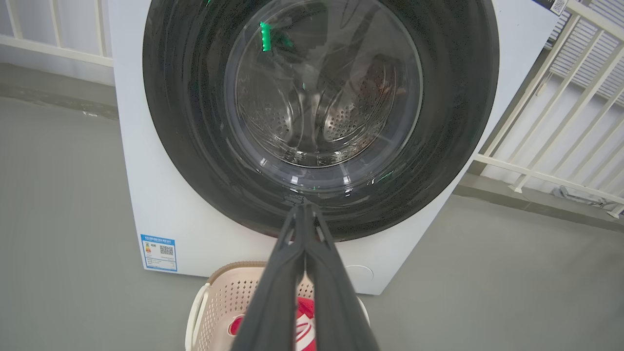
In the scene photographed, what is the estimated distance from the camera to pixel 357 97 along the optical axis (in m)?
0.369

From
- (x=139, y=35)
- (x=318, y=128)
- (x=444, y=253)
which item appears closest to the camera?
(x=139, y=35)

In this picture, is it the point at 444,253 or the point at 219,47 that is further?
the point at 444,253

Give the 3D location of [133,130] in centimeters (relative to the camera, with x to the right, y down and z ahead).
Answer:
(-25.7, -5.7, 34.0)

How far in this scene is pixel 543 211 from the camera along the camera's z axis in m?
1.232

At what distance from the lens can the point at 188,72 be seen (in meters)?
0.294

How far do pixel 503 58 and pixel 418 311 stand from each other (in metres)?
0.587

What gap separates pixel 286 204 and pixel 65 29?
3.677ft

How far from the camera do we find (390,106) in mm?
370

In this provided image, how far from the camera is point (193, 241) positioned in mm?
461

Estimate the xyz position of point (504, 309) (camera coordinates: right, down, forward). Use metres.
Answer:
(0.565, 0.410, 0.671)

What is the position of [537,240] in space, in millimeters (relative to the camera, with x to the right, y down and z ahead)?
(1068, 332, 1080)

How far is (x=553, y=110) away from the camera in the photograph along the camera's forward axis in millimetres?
1097

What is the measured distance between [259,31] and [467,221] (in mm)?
1169

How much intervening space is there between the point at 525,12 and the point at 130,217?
0.889m

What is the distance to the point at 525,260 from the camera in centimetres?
92.0

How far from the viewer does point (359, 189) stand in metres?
0.408

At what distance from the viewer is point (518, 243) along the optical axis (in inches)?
39.99

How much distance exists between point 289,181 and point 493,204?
133.1cm

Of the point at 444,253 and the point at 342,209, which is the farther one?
the point at 444,253

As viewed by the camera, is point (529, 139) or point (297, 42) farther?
point (529, 139)

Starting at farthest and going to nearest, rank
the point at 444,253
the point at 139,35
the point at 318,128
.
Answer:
the point at 444,253 > the point at 318,128 > the point at 139,35

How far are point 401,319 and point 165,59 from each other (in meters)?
0.692
